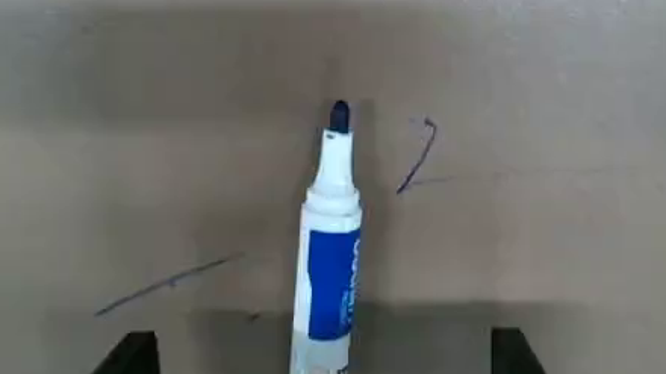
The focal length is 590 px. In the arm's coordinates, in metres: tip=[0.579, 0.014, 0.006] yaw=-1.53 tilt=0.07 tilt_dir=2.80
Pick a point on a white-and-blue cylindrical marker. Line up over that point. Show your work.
White-and-blue cylindrical marker: pixel (327, 324)
Going straight down, the gripper lands at: (330, 335)
Offset right in the image ≈ 0.000 m
Offset up in the image ≈ 0.009 m
Image right, in the arm's axes = (cos(yaw), sin(yaw)) = (cos(-1.53), sin(-1.53)) = (0.041, -0.999)
Image up, in the arm's axes = (-sin(yaw), cos(yaw)) = (0.999, 0.041)
Move = offset right × image right + offset up × image up = 0.000 × (0.041, -0.999) + 0.009 × (0.999, 0.041) = (0.009, 0.000) m
New position = tip + move = (0.579, 0.014) + (0.009, 0.000) = (0.588, 0.014) m
Length of the move = √(0.009² + 0.000²) = 0.009 m
Lined up to begin with (within 0.02 m)? 0.009 < 0.02, so yes
